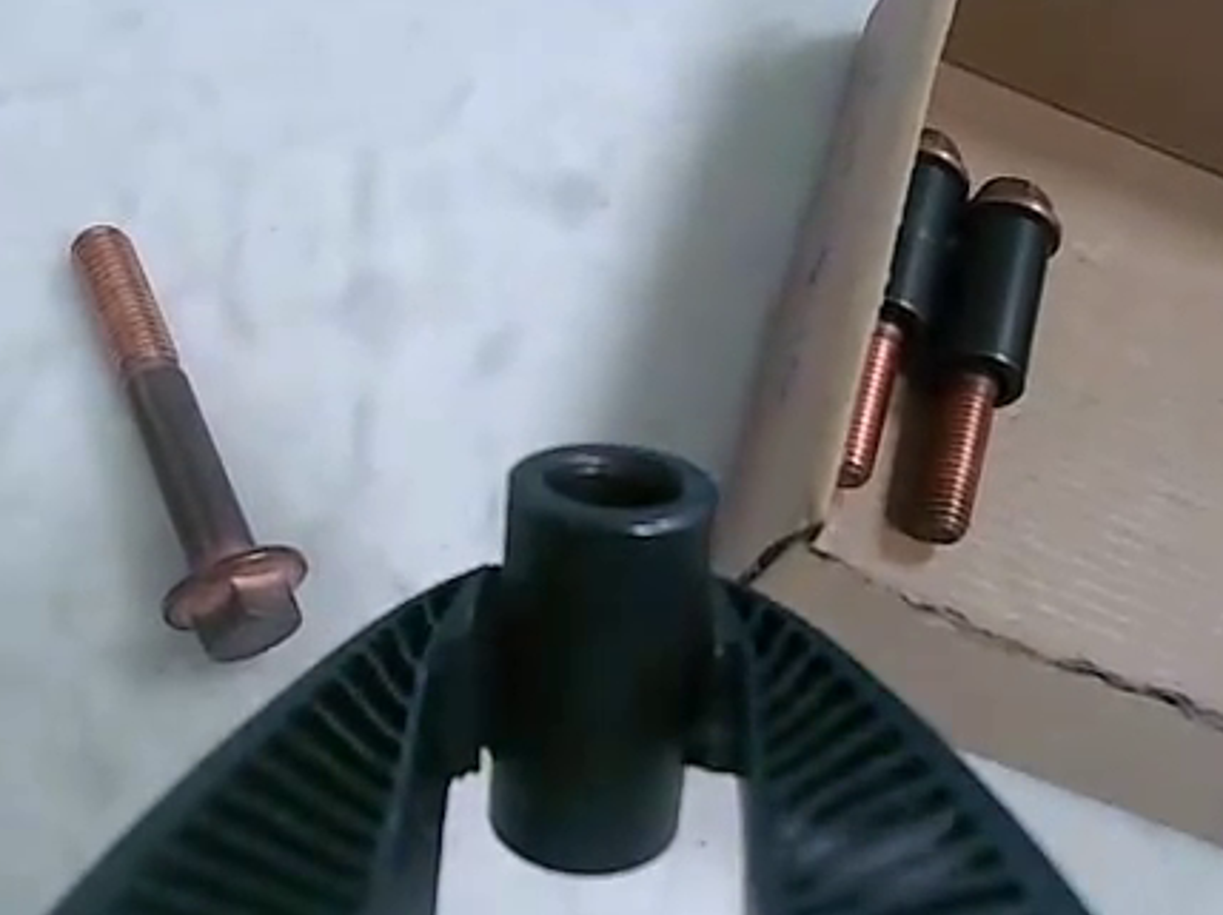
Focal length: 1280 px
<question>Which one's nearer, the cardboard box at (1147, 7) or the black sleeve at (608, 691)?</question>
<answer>The black sleeve, by the look of it.</answer>
